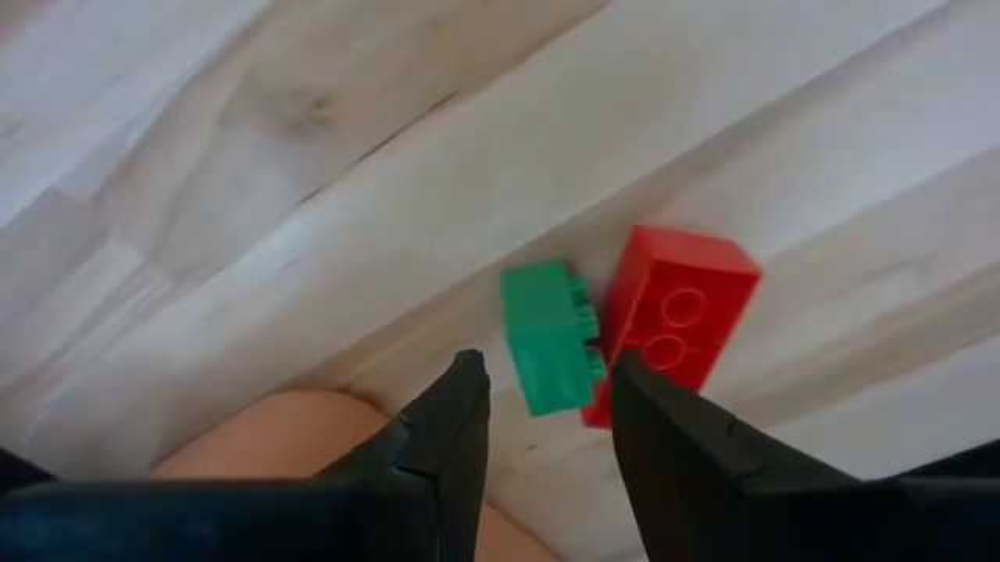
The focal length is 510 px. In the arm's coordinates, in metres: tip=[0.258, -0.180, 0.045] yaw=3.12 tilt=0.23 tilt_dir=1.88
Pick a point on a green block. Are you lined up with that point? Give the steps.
Green block: at (550, 319)
Spot straight below the gripper: (533, 296)
Error right in the picture ~ 0.004 m
Error up in the picture ~ -0.003 m
Picture right, in the arm's axes = (cos(yaw), sin(yaw)) = (cos(3.12), sin(3.12)) = (-1.000, 0.022)
Picture up, in the arm's axes = (-sin(yaw), cos(yaw)) = (-0.022, -1.000)
Move = error right * picture right + error up * picture up = 0.004 * (-1.000, 0.022) + (-0.003) * (-0.022, -1.000) = (-0.004, 0.003) m
Target = tip + move = (0.258, -0.180) + (-0.004, 0.003) = (0.254, -0.177) m
Length of the move = sqrt((-0.004)**2 + 0.003**2) = 0.005 m
Lined up (within 0.02 m)? 0.005 < 0.02, so yes
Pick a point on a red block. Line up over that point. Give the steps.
Red block: at (689, 273)
Spot straight below the gripper: (533, 296)
Error right in the picture ~ 0.041 m
Error up in the picture ~ 0.006 m
Picture right, in the arm's axes = (cos(yaw), sin(yaw)) = (cos(3.12), sin(3.12)) = (-1.000, 0.022)
Picture up, in the arm's axes = (-sin(yaw), cos(yaw)) = (-0.022, -1.000)
Move = error right * picture right + error up * picture up = 0.041 * (-1.000, 0.022) + 0.006 * (-0.022, -1.000) = (-0.041, -0.005) m
Target = tip + move = (0.258, -0.180) + (-0.041, -0.005) = (0.217, -0.185) m
Length of the move = sqrt((-0.041)**2 + (-0.005)**2) = 0.041 m
Lined up already (within 0.02 m)? 0.041 >= 0.02, so no
